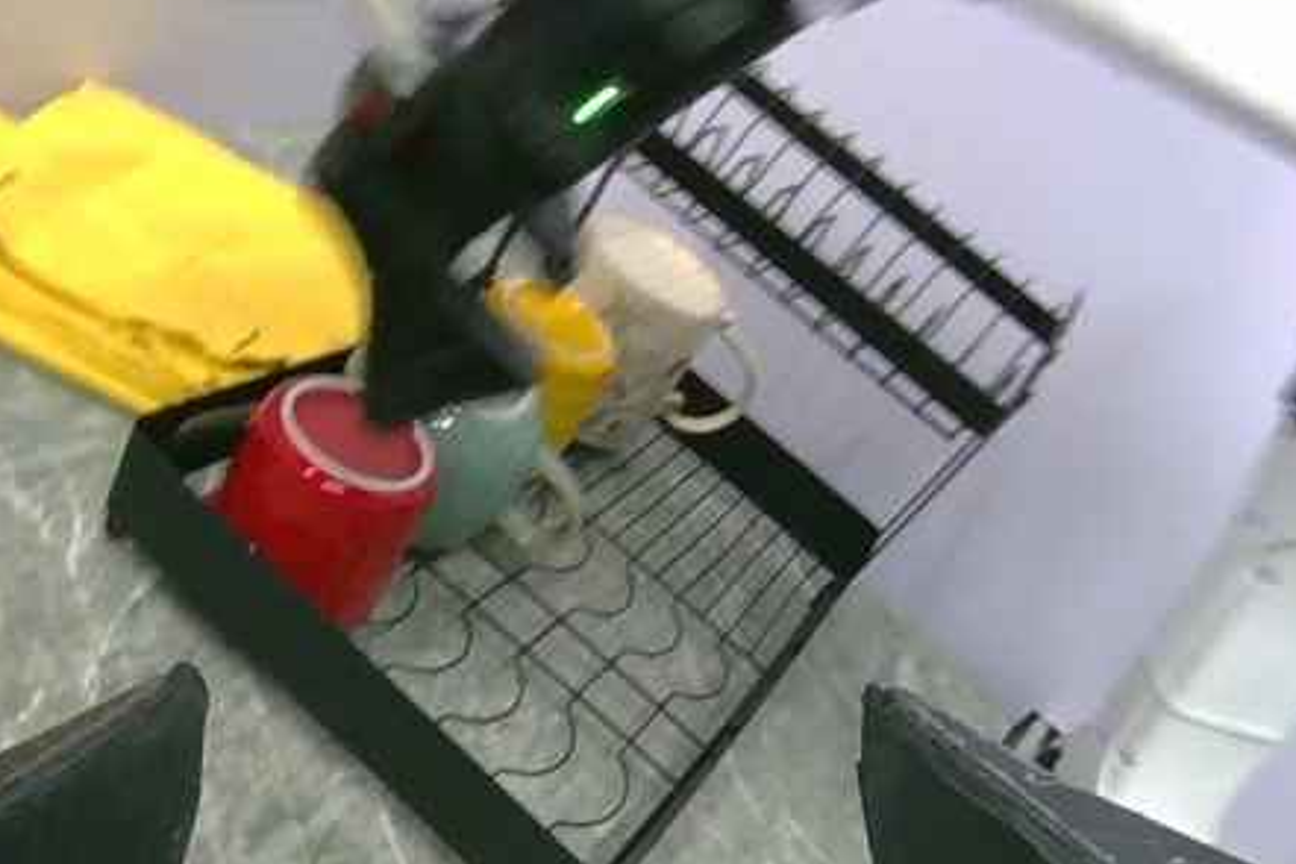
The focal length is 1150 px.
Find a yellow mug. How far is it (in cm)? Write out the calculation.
Position in the image: (574, 348)
Opposite edges: (532, 279), (589, 411)
Size in the image = √((589 - 532)² + (411 - 279)²) = 144 px
Physical size ≈ 8.4 cm
Distance from the camera = focal length · physical size / size in the image = 1150 · 8.4 / 144 = 67.1 cm
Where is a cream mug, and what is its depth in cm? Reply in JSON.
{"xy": [659, 298], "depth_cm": 67.9}
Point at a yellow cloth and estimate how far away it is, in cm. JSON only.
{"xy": [86, 230], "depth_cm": 63.1}
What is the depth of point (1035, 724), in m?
0.831
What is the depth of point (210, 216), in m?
0.709
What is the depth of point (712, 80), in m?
0.353
